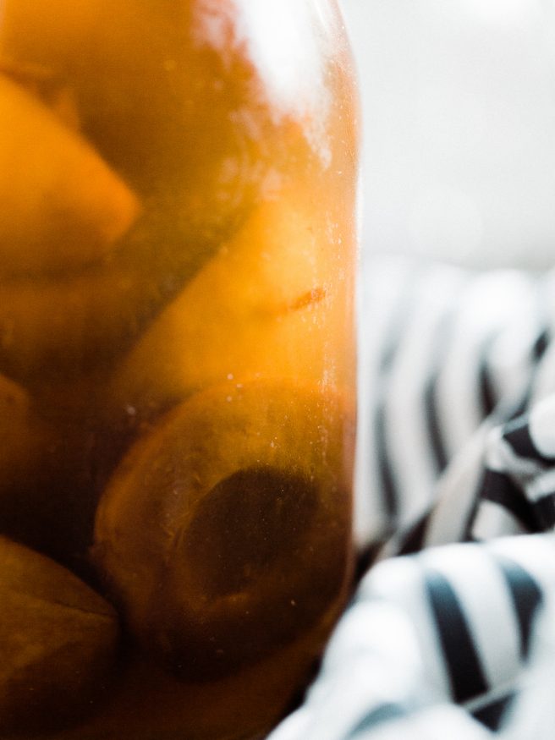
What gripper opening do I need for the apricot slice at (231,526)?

45 millimetres

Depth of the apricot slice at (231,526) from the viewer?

190 millimetres

